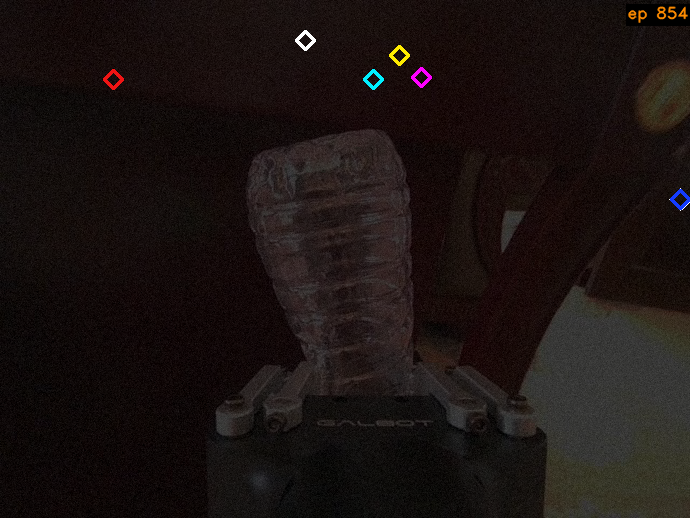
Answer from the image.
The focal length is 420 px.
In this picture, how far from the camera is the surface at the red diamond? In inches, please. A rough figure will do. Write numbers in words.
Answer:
ten inches
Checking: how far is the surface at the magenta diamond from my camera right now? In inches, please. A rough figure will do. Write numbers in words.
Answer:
eleven inches
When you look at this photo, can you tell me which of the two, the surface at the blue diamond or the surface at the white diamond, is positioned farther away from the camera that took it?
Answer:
the surface at the blue diamond
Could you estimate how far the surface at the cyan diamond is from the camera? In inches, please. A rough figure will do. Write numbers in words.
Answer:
eleven inches
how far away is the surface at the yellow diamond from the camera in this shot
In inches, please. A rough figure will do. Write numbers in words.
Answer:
ten inches
